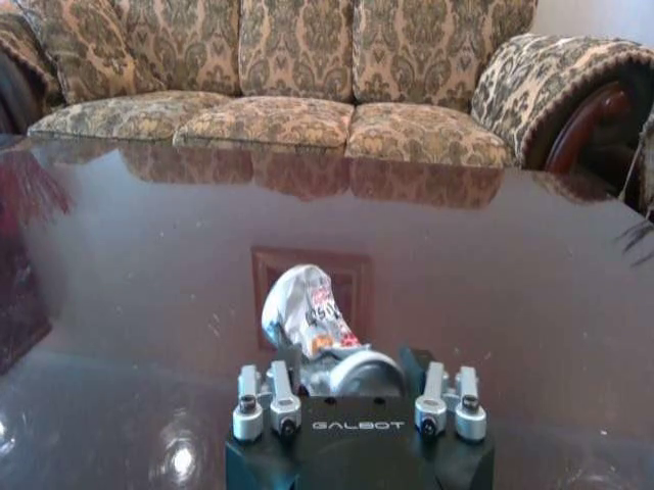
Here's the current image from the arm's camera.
* **measured distance the surface at (259, 78) to the surface at (51, 36):** 0.75 m
* **z offset the surface at (259, 78) from the surface at (574, 199):** 0.99 m
* **farther object (the surface at (588, 27) | the surface at (73, 78)):** the surface at (588, 27)
